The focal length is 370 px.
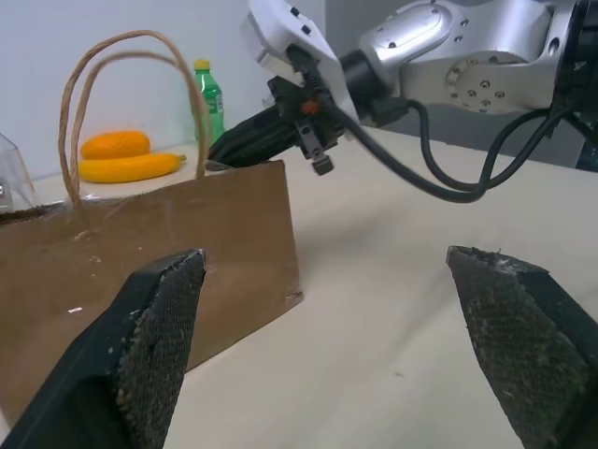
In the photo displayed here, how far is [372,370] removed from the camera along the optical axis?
243 mm

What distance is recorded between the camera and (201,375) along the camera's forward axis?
0.250 m

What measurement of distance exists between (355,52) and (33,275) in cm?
24.8

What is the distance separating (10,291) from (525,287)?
231 millimetres

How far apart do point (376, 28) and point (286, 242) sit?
0.172 meters

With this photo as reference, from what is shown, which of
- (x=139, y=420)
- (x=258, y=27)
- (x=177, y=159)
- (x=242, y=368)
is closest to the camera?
(x=139, y=420)

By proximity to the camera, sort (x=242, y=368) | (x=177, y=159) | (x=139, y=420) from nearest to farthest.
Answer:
(x=139, y=420)
(x=242, y=368)
(x=177, y=159)

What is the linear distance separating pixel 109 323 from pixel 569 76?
0.280 meters

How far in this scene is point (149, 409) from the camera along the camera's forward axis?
0.065 meters

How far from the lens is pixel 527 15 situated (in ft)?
0.725

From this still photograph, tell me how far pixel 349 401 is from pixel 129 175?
0.493 m

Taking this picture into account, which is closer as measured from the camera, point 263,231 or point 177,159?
point 263,231

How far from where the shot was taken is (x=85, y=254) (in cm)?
20.8

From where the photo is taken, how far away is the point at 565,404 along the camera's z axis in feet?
0.198

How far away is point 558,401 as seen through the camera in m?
0.062

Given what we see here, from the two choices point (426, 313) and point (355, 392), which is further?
point (426, 313)

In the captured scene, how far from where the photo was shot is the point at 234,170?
247 mm

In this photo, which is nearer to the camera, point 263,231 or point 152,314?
point 152,314

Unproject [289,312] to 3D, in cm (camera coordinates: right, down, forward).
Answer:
(-0.8, 7.0, 29.9)

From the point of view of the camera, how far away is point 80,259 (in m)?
0.208

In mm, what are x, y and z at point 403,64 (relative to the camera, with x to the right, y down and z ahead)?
(73, -114, 256)

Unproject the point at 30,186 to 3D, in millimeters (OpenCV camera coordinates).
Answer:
(-419, -62, 567)

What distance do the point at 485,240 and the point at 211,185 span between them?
29.1cm
